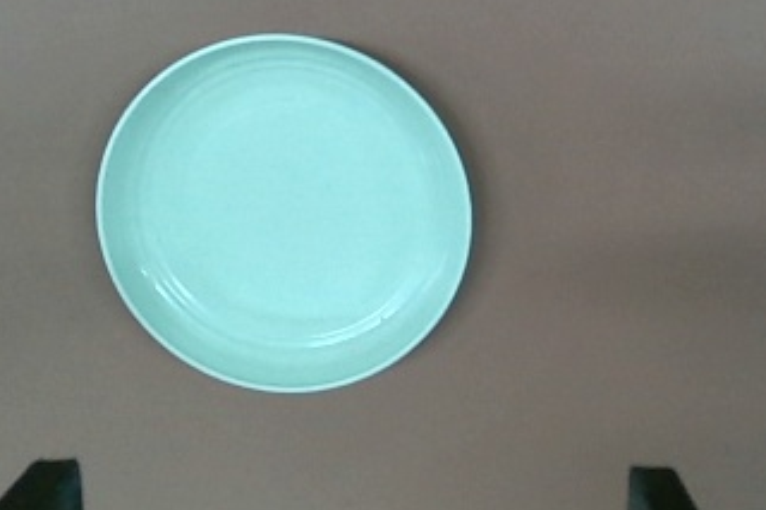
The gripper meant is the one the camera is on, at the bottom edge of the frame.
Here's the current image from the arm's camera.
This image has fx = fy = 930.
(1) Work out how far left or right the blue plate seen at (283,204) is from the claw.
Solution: Left 6.3 cm.
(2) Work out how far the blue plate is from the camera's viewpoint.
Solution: 50.8 cm.
